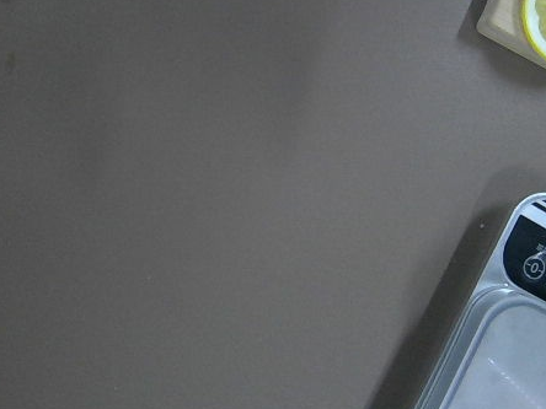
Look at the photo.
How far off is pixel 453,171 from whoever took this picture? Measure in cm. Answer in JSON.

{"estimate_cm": 29.9}

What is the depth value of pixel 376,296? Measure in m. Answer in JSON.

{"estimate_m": 0.297}

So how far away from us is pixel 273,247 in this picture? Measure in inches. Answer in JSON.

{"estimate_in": 11.4}

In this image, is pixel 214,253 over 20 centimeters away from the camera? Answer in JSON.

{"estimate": true}

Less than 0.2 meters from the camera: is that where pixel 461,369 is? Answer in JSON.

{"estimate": false}

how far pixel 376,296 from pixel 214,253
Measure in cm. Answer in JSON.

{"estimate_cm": 8.7}

